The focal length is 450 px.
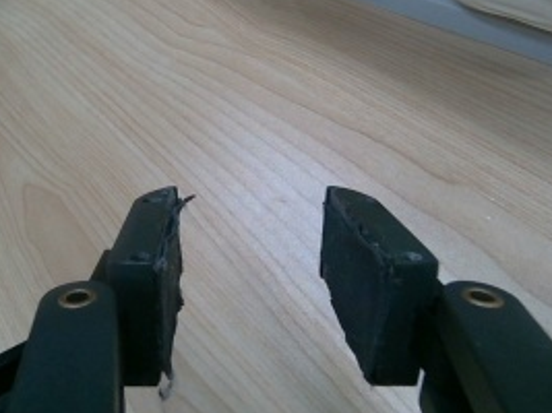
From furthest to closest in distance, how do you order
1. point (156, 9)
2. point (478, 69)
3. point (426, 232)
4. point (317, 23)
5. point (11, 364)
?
point (156, 9) > point (317, 23) > point (478, 69) > point (426, 232) > point (11, 364)

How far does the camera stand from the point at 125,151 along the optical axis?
211 mm

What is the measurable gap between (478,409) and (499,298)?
0.071 ft

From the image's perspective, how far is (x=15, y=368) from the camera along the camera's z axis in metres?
0.06

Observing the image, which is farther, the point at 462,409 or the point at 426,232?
the point at 426,232

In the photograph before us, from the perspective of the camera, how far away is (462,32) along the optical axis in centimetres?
20.8

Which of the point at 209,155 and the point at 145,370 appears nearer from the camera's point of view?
the point at 145,370

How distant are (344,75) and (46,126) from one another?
0.16 m

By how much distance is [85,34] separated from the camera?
26.5 cm

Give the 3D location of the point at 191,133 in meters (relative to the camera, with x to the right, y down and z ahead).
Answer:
(-0.041, -0.035, 0.209)

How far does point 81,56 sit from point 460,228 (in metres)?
0.22

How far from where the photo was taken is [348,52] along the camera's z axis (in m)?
0.22

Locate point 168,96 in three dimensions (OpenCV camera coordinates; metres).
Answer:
(-0.055, -0.057, 0.224)

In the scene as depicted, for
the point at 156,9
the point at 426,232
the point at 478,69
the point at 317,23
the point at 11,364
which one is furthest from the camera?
the point at 156,9

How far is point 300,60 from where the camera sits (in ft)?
0.72

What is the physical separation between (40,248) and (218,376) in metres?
0.10

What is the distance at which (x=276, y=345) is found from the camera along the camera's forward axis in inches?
6.12

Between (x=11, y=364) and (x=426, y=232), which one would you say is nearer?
(x=11, y=364)

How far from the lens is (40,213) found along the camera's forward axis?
0.660ft

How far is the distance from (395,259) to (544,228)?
0.11 metres

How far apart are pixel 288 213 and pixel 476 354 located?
4.68 inches

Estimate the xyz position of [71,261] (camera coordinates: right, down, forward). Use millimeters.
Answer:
(-89, 24, 185)

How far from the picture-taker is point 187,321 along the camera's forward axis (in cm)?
16.4
